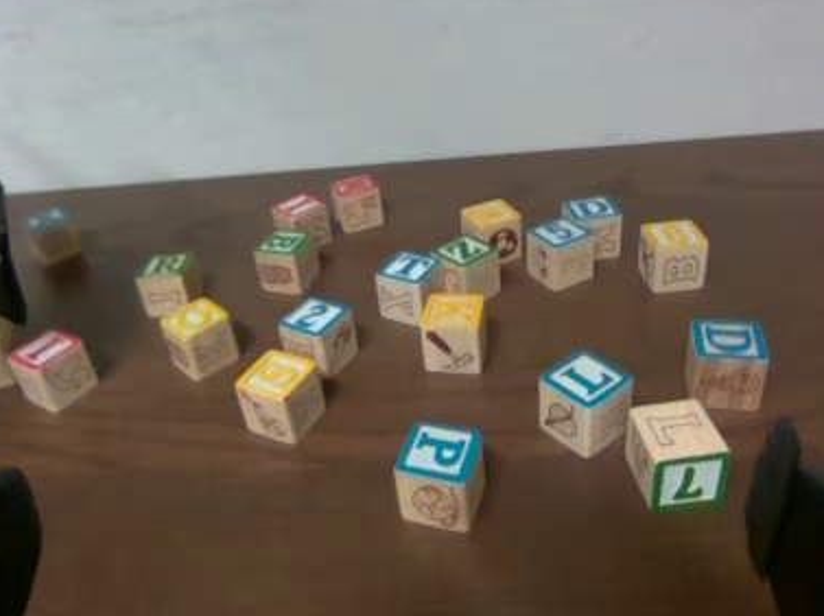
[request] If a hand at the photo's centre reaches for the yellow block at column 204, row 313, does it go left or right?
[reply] left
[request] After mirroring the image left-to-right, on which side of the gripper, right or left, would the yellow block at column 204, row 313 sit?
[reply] right
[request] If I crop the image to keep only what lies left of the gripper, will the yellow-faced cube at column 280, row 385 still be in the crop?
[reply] yes
